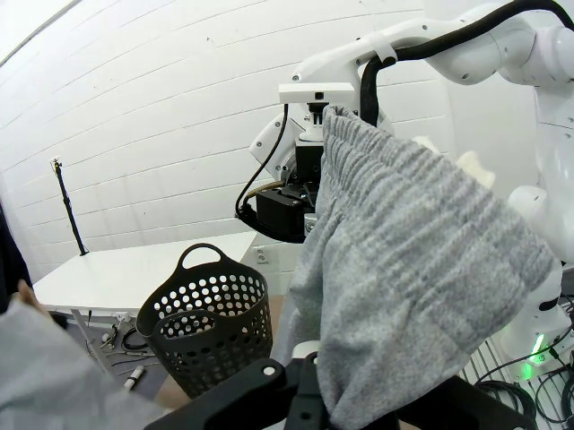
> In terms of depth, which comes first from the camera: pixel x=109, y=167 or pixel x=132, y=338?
pixel x=109, y=167
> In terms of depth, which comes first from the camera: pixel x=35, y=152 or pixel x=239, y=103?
pixel x=239, y=103
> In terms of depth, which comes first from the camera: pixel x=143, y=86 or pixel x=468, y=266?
pixel x=468, y=266
